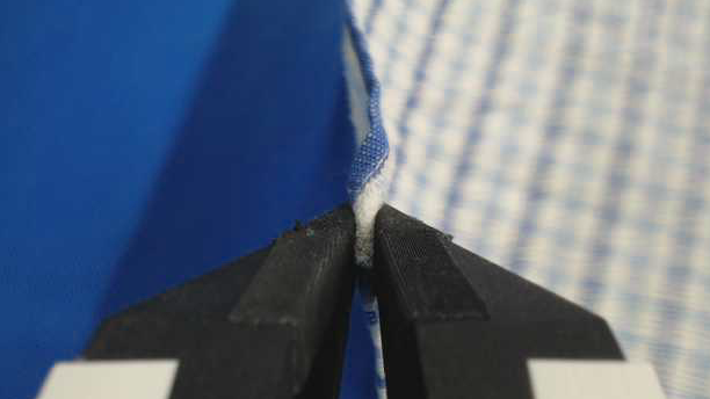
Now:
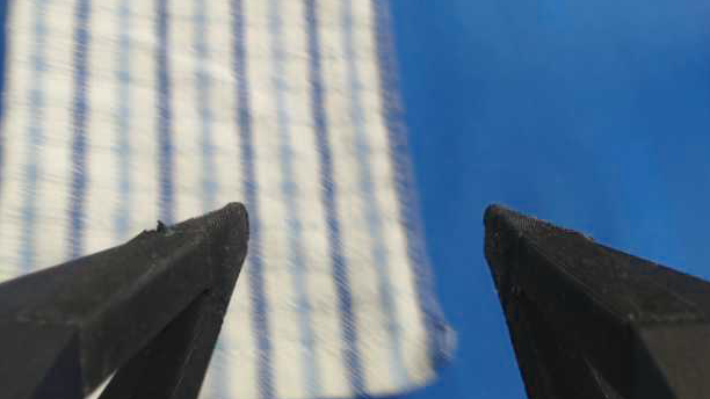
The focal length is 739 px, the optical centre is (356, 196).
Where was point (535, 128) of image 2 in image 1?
out of view
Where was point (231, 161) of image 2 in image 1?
out of view
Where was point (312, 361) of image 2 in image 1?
out of view
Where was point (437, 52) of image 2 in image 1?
out of view
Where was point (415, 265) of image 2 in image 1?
out of view
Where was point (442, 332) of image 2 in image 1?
out of view
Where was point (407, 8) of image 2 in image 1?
out of view
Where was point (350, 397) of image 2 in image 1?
out of view
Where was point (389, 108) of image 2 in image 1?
out of view
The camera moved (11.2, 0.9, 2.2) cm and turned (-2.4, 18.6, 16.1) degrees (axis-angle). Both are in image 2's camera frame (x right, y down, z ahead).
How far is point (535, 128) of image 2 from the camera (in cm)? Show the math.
Same point in image 1: out of view, so can't triangulate
Depth by eye ≈ 28.0 cm
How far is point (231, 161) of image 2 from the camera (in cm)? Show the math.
Same point in image 1: out of view, so can't triangulate
Depth by eye ≈ 24.8 cm
